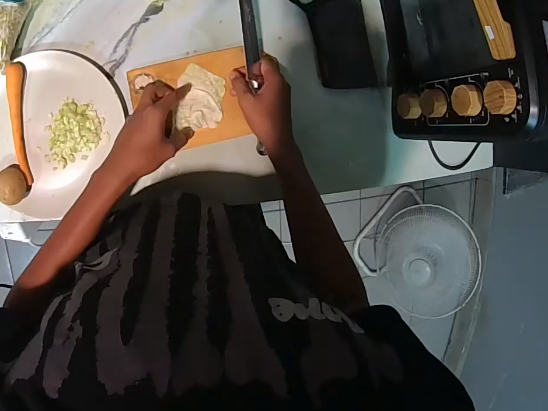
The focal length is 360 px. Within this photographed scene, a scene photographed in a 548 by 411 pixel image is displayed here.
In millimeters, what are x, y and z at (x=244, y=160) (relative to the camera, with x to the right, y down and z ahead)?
(-46, -71, 557)

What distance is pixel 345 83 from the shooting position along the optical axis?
23.00 inches

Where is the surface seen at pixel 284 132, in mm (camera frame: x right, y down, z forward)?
(15, -92, 457)

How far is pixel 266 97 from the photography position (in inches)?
17.67

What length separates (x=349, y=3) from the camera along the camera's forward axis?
0.553 meters

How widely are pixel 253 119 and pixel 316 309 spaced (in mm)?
264

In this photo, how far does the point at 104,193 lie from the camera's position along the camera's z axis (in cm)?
39.4

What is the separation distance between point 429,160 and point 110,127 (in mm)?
583

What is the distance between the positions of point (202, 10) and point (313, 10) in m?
0.189

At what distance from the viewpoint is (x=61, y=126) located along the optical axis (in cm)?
44.9

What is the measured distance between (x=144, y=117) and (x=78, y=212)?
0.478 ft

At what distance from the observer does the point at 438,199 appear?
1.814 meters

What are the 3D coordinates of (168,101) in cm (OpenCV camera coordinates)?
(-13.6, -13.5, 43.9)

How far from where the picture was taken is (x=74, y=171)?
476 millimetres

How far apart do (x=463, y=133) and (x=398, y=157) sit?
0.577 ft

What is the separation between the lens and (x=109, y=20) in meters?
0.452

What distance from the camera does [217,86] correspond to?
511mm
